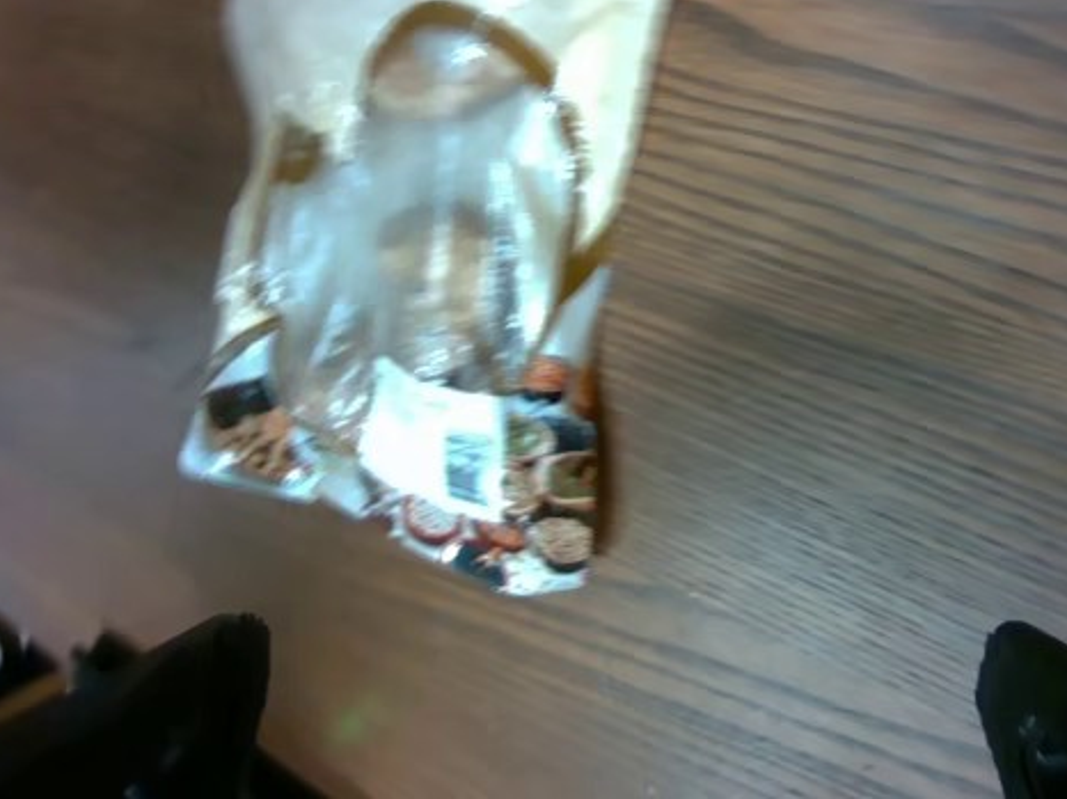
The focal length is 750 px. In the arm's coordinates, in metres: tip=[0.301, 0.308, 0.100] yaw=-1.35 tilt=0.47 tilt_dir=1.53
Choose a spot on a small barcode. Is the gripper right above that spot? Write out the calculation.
Small barcode: at (468, 447)
Where the gripper would land: (818, 404)
Error right in the picture ≈ -0.090 m
Error up in the picture ≈ -0.019 m
Picture right, in the arm's axes = (cos(yaw), sin(yaw)) = (cos(-1.35), sin(-1.35)) = (0.219, -0.976)
Picture up, in the arm's axes = (-sin(yaw), cos(yaw)) = (0.976, 0.219)
Move = error right * picture right + error up * picture up = -0.090 * (0.219, -0.976) + (-0.019) * (0.976, 0.219) = (-0.038, 0.084) m
New position = tip + move = (0.301, 0.308) + (-0.038, 0.084) = (0.263, 0.392) m
Distance to move = sqrt((-0.038)^2 + 0.084^2) = 0.092 m
Lined up (within 0.02 m)? 0.092 >= 0.02, so no
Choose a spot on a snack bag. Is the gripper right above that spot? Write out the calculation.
Snack bag: at (401, 406)
Where the gripper would land: (818, 404)
Error right in the picture ≈ -0.114 m
Error up in the picture ≈ -0.010 m
Picture right, in the arm's axes = (cos(yaw), sin(yaw)) = (cos(-1.35), sin(-1.35)) = (0.219, -0.976)
Picture up, in the arm's axes = (-sin(yaw), cos(yaw)) = (0.976, 0.219)
Move = error right * picture right + error up * picture up = -0.114 * (0.219, -0.976) + (-0.010) * (0.976, 0.219) = (-0.035, 0.109) m
New position = tip + move = (0.301, 0.308) + (-0.035, 0.109) = (0.266, 0.417) m
Distance to move = sqrt((-0.035)^2 + 0.109^2) = 0.114 m
Lined up (within 0.02 m)? 0.114 >= 0.02, so no
